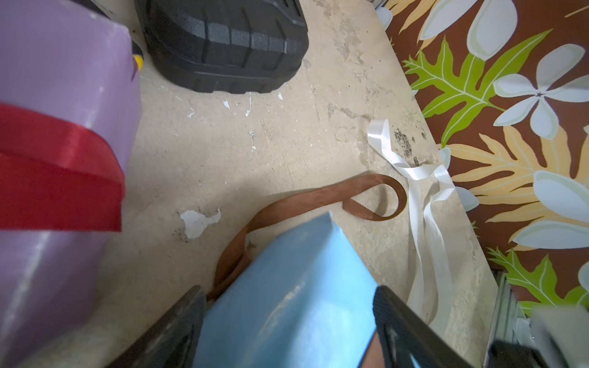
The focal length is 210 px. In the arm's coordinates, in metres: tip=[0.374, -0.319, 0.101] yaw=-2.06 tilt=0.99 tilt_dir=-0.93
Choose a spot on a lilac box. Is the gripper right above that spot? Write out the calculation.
Lilac box: pixel (56, 79)
Spot straight below the gripper: (233, 288)
Error right in the picture ≈ -0.101 m
Error up in the picture ≈ 0.072 m
Picture right, in the arm's axes = (cos(yaw), sin(yaw)) = (cos(-2.06), sin(-2.06)) = (-0.470, -0.883)
Picture up, in the arm's axes = (-sin(yaw), cos(yaw)) = (0.883, -0.470)
Move = error right · picture right + error up · picture up = -0.101 · (-0.470, -0.883) + 0.072 · (0.883, -0.470) = (0.111, 0.055) m
Target = tip + move = (0.374, -0.319) + (0.111, 0.055) = (0.485, -0.264) m
Distance to move = √(0.111² + 0.055²) = 0.124 m
Lined up (within 0.02 m)? 0.124 ≥ 0.02, so no
